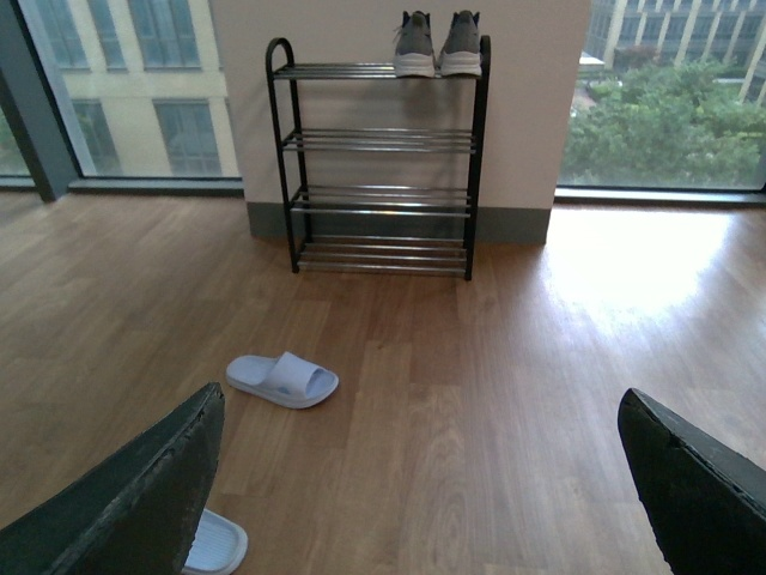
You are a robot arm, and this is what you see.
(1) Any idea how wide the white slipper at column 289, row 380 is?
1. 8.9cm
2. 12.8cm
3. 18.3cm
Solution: 1.
